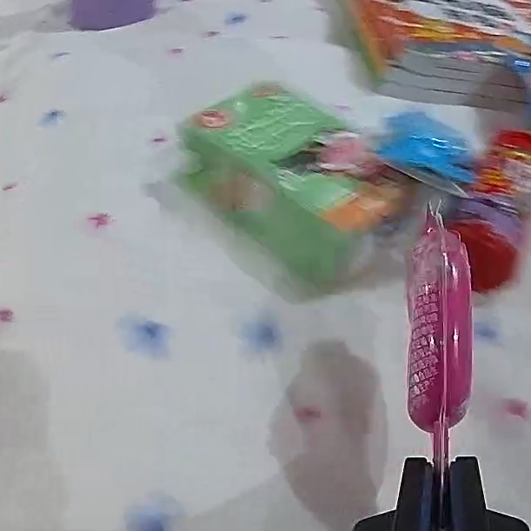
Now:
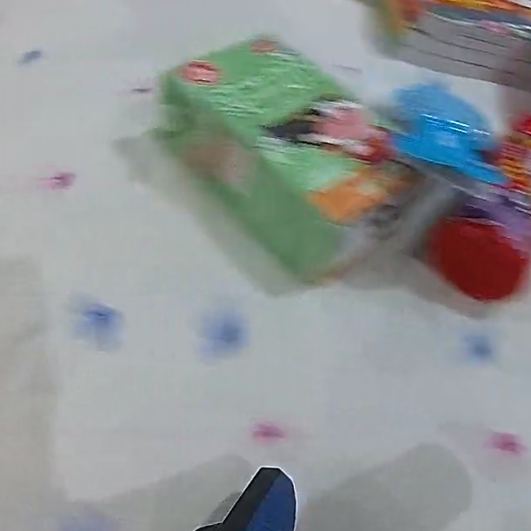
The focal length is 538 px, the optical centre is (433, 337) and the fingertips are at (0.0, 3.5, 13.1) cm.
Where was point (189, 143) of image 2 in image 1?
[211, 181]
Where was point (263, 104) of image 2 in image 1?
[273, 141]
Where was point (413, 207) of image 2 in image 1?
[409, 218]
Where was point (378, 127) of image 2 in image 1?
[374, 151]
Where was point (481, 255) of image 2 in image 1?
[474, 252]
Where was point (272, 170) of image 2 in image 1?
[288, 197]
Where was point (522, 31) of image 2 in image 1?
[490, 57]
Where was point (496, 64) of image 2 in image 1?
[470, 89]
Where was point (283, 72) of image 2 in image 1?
[286, 112]
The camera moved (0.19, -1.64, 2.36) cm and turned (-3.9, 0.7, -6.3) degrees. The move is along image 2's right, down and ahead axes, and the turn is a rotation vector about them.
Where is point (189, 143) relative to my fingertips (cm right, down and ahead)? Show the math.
Same point in image 1: (211, 181)
Lens distortion: too large to triangulate
Estimated depth ~ 15.4 cm
Right of the camera ~ -7.9 cm
Down from the camera ~ -6.3 cm
Offset = (right, down, depth) - fingertips = (-7.9, -6.3, 15.4) - (0.0, 3.5, 13.1) = (-7.9, -9.8, 2.3) cm
Between the fingers? no
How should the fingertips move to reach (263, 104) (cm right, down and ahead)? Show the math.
Same point in image 1: (273, 141)
Lens distortion: too large to triangulate
Estimated depth ~ 14.9 cm
Right of the camera ~ -5.2 cm
Down from the camera ~ -7.2 cm
Offset = (right, down, depth) - fingertips = (-5.2, -7.2, 14.9) - (0.0, 3.5, 13.1) = (-5.2, -10.7, 1.8) cm
Between the fingers? no
